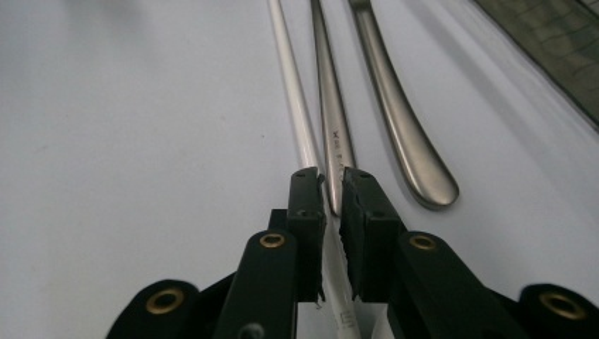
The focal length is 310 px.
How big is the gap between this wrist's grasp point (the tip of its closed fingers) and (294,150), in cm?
3.2

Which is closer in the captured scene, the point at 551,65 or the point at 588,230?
the point at 588,230

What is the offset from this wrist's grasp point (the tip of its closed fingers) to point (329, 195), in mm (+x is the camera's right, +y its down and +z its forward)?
(2, 3, 0)

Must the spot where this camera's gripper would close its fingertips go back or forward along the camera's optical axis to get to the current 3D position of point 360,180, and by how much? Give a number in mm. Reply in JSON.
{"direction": "back", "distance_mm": 25}

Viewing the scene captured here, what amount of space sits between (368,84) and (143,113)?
4.42 inches

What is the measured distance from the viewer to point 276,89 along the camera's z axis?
0.499 ft

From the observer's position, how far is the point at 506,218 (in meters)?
0.119

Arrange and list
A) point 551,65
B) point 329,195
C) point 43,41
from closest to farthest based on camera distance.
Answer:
point 329,195 < point 551,65 < point 43,41

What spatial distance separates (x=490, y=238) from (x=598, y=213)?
42 millimetres

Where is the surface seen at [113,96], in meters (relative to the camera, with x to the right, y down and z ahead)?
(-0.097, -0.038, 0.159)

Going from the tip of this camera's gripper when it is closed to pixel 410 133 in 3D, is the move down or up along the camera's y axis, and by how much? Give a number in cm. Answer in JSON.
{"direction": "up", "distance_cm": 2.2}

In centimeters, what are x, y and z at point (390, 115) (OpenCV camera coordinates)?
(4.1, -2.5, 13.8)

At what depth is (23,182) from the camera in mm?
143

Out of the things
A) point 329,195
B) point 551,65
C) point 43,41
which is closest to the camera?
point 329,195

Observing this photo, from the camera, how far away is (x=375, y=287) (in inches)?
2.78

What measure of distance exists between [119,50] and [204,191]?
10.5cm

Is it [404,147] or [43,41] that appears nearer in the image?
[404,147]

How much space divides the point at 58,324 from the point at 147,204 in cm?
5.4

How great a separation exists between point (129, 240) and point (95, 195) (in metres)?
0.029

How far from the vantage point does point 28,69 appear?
171 mm

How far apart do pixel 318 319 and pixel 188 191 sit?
2.97 inches

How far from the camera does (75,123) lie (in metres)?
0.154

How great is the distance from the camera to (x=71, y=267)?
12.5cm

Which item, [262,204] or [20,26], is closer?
[262,204]

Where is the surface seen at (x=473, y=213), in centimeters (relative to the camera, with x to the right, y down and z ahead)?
(6.9, 1.7, 12.0)

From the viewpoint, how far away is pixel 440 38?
15.6 centimetres

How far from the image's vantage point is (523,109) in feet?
0.448
